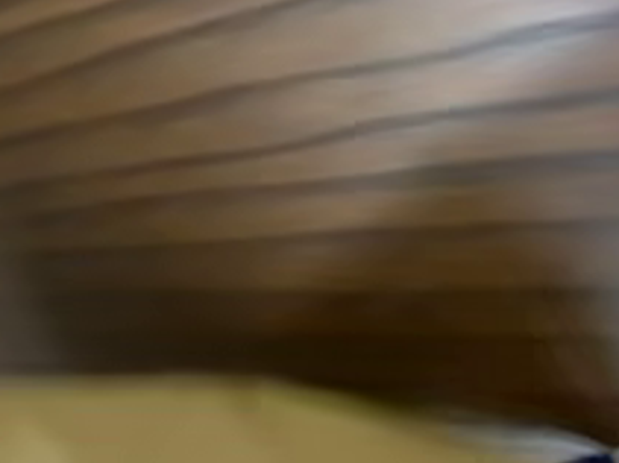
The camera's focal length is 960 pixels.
<question>Can you tell how far pixel [180, 153] is from the camera?
A) 7.7 cm
B) 3.6 cm
C) 16.5 cm</question>
<answer>C</answer>
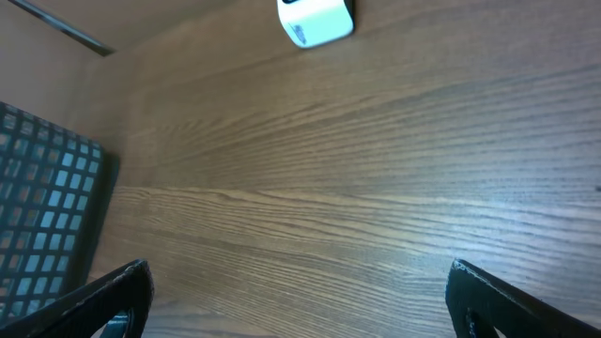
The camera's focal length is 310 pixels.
<question>Can you tell how far pixel [421, 37] is from the camera?
A) 10.7 cm
B) 62.0 cm
C) 34.5 cm
D) 19.2 cm</question>
<answer>C</answer>
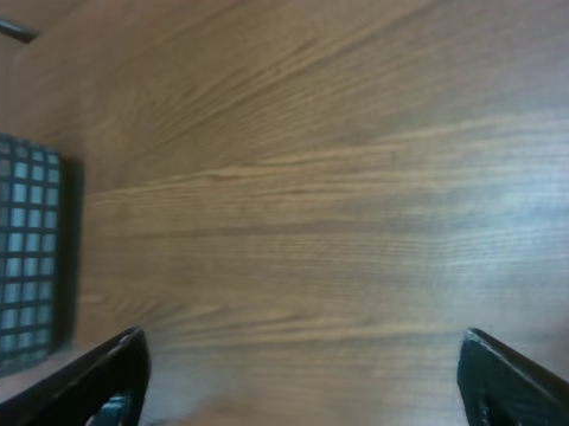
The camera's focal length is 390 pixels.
<question>Can you tell how far pixel [81, 97] is from the camera?
A) 70.3 cm
B) 155.8 cm
C) 232.0 cm
D) 104.7 cm</question>
<answer>A</answer>
